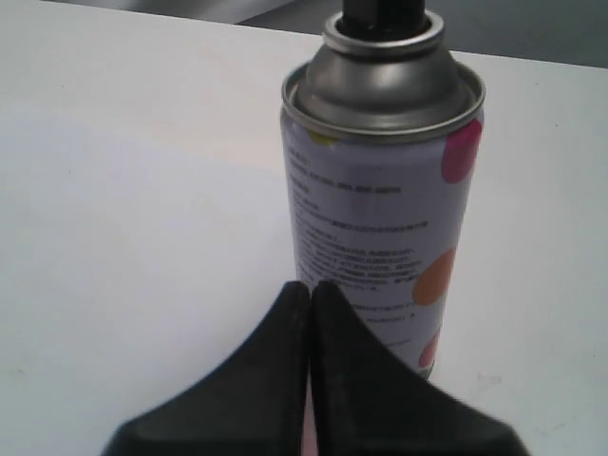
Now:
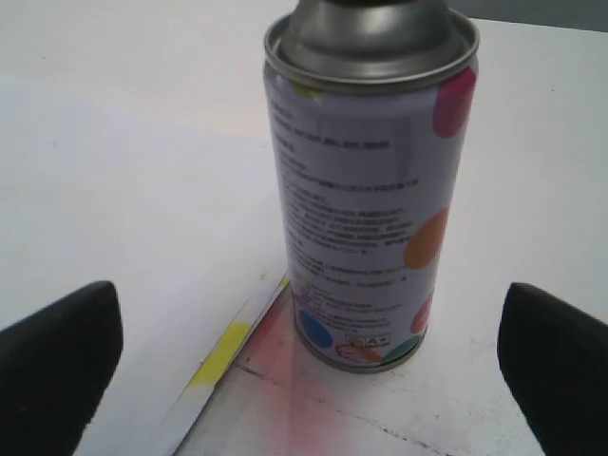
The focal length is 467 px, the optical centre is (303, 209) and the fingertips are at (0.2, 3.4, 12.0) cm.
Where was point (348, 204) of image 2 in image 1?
[359, 243]
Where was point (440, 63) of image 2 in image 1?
[448, 115]
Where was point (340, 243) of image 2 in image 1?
[351, 280]
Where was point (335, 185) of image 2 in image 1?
[347, 226]
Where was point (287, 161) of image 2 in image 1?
[301, 201]
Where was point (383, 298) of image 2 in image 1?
[392, 334]
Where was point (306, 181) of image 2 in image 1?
[319, 221]
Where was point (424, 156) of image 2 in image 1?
[432, 200]
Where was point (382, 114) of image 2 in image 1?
[393, 162]
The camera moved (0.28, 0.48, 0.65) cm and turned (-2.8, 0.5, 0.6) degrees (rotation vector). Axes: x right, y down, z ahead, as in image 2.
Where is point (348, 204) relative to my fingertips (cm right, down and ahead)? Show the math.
Same point in image 1: (359, 243)
Lens distortion: small
Without the rotation = (359, 243) rotated by (2.8, -0.5, -0.6) degrees = (355, 220)
Shift in y = 220 - 204 = 16 px
Pixels from centre = 220 - 209 = 11 px
Depth = (focal length * move down - pixels from centre * move ahead) / shift = (467 * 0.48 - 11 * 0.65) / 16 = (224.16 - 7.15) / 16 = 217.01 / 16 = 13.6 cm
Right of the camera = (x - centre x) * depth / focal length = (348 - 303) * 13.6 / 467 = 1.3 cm
Down from the camera = (y - centre y) * depth / focal length = (204 - 209) * 13.6 / 467 = -0.1 cm
From the fingertips = (right, down, depth) - fingertips = (1.3, -0.1, 13.6) - (0.2, 3.4, 12.0) = (1.1, -3.5, 1.6) cm
Between the fingers? no
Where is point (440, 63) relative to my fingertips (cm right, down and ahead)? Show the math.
Same point in image 1: (448, 115)
Lens distortion: small
Without the rotation = (448, 115) rotated by (2.8, -0.5, -0.6) degrees = (444, 90)
Shift in y = 90 - 63 = 27 px
Pixels from centre = 90 - 209 = -119 px
Depth = (focal length * move down - pixels from centre * move ahead) / shift = (467 * 0.48 - (-119) * 0.65) / 27 = (224.16 - (-77.35)) / 27 = 301.51 / 27 = 11.2 cm
Right of the camera = (x - centre x) * depth / focal length = (440 - 303) * 11.2 / 467 = 3.3 cm
Down from the camera = (y - centre y) * depth / focal length = (63 - 209) * 11.2 / 467 = -3.5 cm
From the fingertips = (right, down, depth) - fingertips = (3.3, -3.5, 11.2) - (0.2, 3.4, 12.0) = (3.1, -6.9, -0.8) cm
Between the fingers? no
